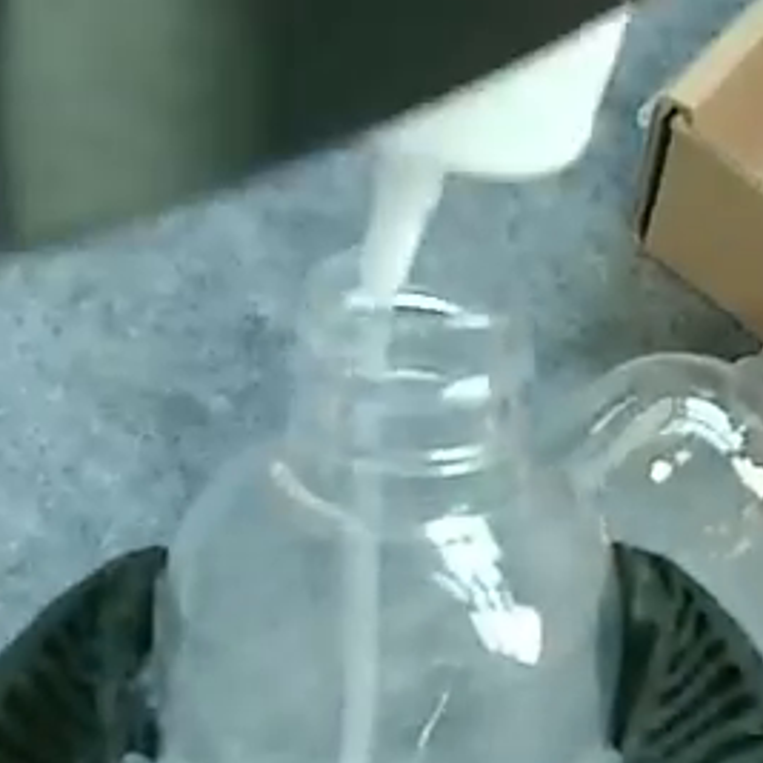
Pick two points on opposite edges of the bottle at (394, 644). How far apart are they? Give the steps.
Real size ≈ 4.1 cm
Endpoints: (161, 644), (615, 644)
Apparent size = 615 - 161 = 454 px
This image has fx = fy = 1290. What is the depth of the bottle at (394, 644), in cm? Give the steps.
Distance = focal length · real size / apparent size = 1290 · 4.1 / 454 = 11.6 cm
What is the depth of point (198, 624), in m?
0.12
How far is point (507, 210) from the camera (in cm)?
25.2
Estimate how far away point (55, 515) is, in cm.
22.9
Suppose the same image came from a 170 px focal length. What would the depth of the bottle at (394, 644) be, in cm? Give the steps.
Distance = focal length · real size / apparent size = 170 · 4.1 / 454 = 1.5 cm
